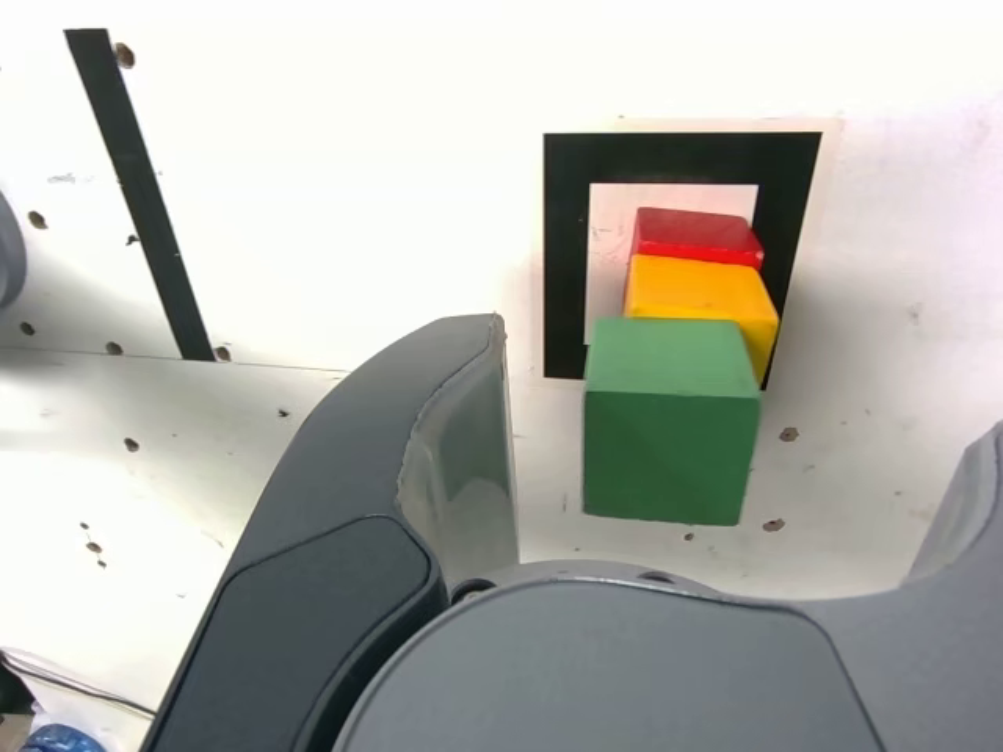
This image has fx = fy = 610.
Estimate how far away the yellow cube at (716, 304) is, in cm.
19.3
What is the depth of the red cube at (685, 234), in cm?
20.7
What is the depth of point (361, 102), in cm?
23.5
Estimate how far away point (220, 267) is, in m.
0.28
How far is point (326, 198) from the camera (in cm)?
25.7
